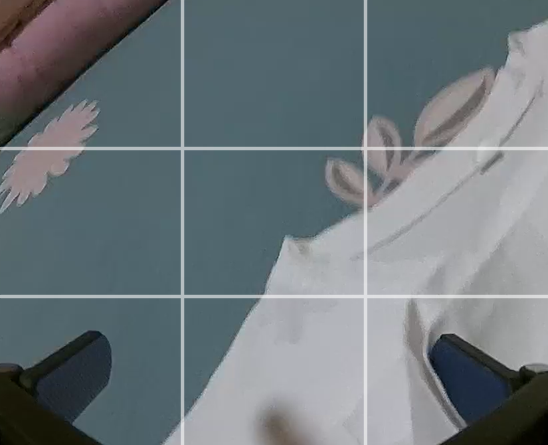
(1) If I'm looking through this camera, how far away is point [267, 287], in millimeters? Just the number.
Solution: 234
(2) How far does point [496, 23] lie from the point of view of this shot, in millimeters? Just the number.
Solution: 276
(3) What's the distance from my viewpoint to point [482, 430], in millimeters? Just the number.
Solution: 74
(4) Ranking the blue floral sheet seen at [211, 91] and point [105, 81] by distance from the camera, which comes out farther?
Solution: point [105, 81]
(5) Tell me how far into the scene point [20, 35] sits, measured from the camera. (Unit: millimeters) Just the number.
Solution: 543
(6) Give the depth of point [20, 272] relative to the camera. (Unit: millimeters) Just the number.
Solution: 369
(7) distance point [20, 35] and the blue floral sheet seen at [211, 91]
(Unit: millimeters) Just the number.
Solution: 344
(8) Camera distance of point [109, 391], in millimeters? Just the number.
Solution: 251
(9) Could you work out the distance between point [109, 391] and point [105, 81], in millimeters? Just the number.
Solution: 379
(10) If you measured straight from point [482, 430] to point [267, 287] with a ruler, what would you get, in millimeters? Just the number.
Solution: 165
